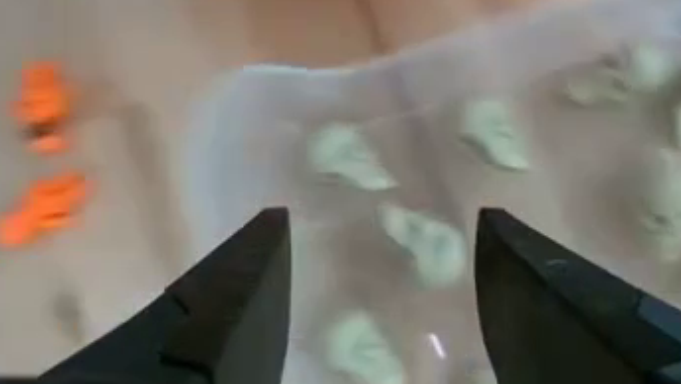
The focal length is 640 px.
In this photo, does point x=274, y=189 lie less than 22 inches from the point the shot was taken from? Yes.
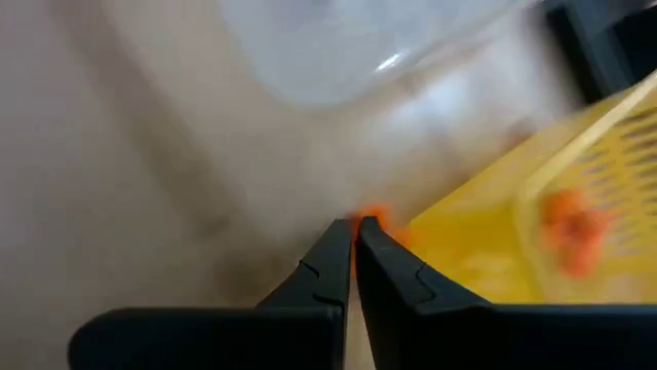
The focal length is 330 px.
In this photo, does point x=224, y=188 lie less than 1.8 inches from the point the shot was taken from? No.
